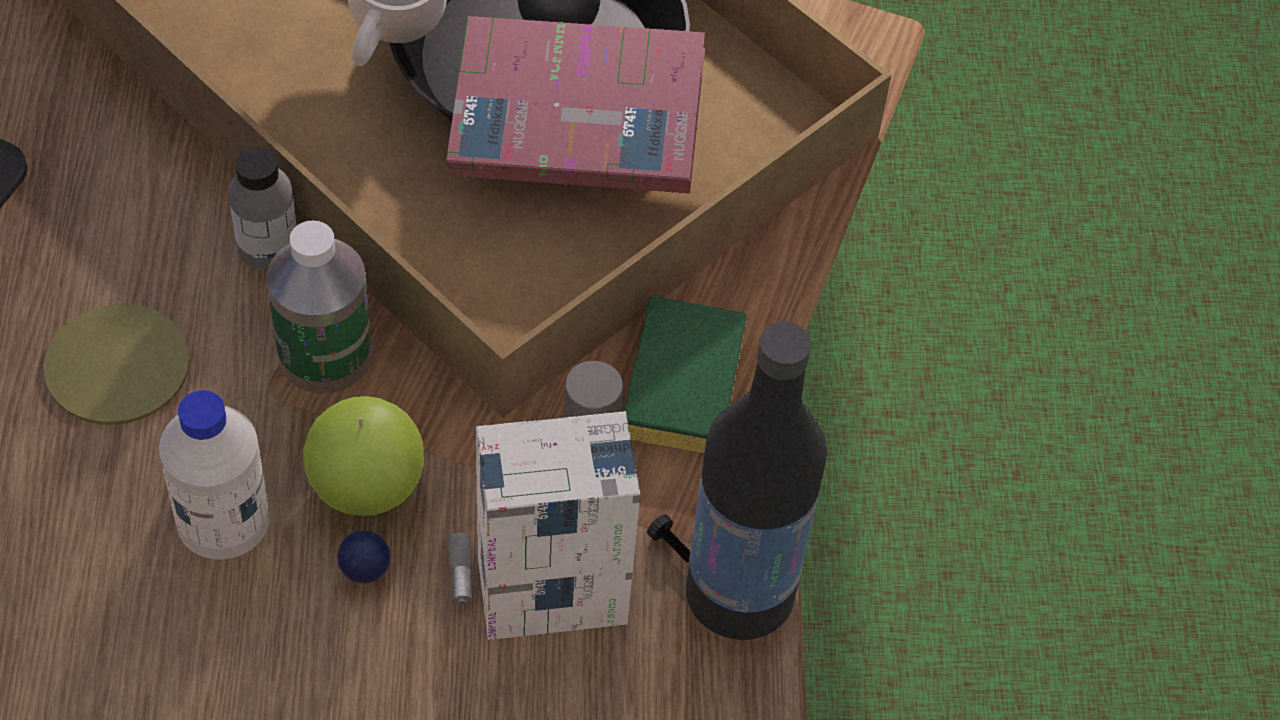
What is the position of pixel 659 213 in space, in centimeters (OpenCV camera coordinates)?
(1.5, -11.3, 174.3)

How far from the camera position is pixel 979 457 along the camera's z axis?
8.529ft

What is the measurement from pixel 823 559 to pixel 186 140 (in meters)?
1.013

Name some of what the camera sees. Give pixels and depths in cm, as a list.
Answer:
- bottle (214, 477): 147.5 cm
- box (556, 523): 141.6 cm

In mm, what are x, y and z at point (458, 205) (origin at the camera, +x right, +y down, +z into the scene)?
(-140, -119, 1738)

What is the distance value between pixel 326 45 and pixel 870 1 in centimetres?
131.9

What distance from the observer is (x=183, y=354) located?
1.646 m

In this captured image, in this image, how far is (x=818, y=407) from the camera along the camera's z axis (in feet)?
8.621

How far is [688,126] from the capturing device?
1.691 m

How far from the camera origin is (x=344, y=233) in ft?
5.448

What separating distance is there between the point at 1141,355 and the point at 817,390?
0.396 metres

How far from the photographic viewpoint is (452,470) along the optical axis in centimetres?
160.7

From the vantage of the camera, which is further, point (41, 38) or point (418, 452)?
point (41, 38)

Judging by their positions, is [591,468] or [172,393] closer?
[591,468]

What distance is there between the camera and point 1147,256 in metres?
2.778

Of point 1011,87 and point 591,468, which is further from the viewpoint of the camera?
point 1011,87

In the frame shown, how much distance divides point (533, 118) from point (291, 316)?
25.8cm

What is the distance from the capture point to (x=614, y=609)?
59.95 inches
